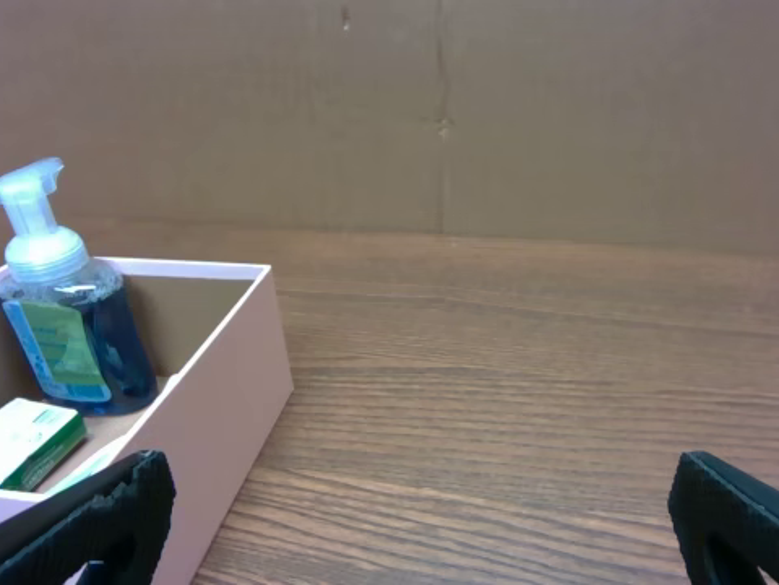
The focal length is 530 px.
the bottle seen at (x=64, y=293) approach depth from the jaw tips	22 centimeters
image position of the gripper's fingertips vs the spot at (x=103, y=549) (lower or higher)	higher
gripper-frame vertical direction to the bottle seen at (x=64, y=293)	down
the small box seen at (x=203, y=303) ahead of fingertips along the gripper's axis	26 centimeters
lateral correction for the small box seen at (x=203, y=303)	left
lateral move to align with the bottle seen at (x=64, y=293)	22 centimeters left
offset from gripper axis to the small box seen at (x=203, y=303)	15 centimeters left and 9 centimeters down
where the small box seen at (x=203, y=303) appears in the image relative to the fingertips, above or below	above
